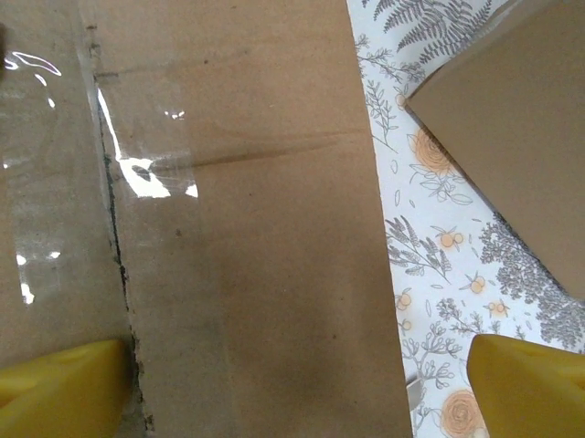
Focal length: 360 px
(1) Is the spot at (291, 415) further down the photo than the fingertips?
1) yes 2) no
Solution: 1
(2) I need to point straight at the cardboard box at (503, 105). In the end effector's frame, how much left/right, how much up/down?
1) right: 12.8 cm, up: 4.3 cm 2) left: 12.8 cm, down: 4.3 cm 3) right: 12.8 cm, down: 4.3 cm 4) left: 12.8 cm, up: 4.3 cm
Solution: 1
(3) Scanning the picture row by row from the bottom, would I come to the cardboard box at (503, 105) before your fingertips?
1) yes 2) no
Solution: 2
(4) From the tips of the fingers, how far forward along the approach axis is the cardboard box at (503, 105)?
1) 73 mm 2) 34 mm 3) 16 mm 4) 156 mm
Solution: 4
